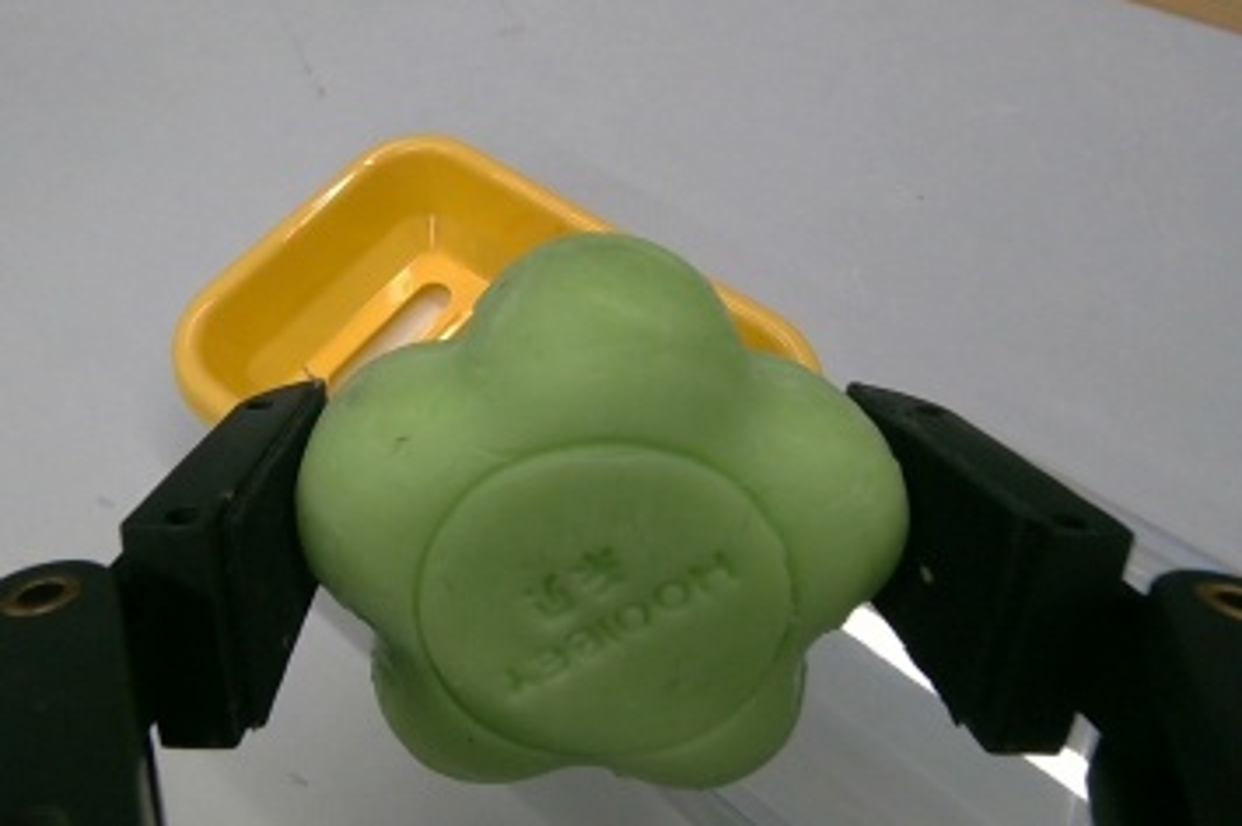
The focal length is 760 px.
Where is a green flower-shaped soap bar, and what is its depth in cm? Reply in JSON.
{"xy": [603, 498], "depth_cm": 6.6}
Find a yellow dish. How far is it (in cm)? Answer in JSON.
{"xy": [365, 274], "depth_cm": 20.4}
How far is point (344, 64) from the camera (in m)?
0.27
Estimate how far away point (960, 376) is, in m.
0.19
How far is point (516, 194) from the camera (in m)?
0.19
